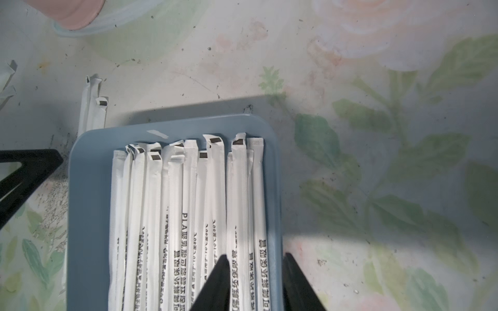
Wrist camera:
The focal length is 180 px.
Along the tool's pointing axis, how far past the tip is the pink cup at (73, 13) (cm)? about 18.8 centimeters
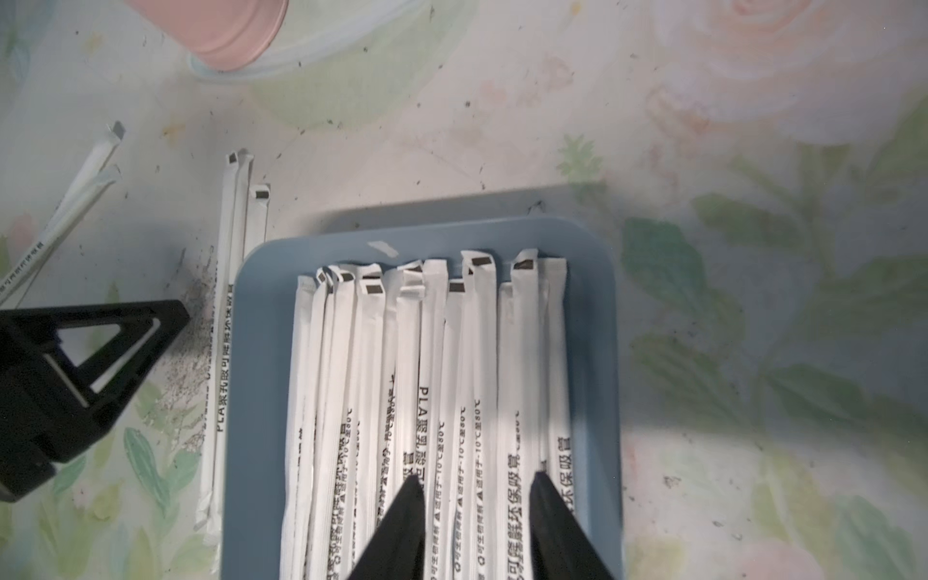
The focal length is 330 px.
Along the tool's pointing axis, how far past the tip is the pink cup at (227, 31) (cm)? about 20.4 centimeters
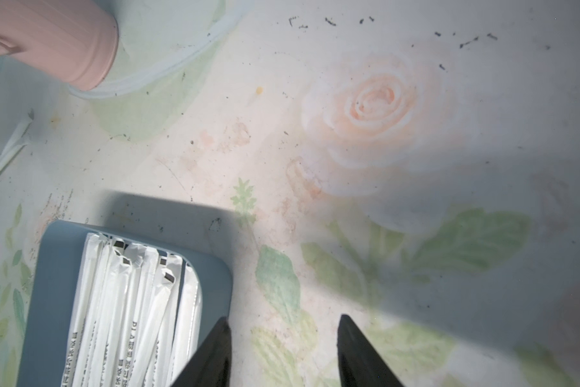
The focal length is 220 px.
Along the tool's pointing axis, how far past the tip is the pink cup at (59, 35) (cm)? about 19.0 centimeters
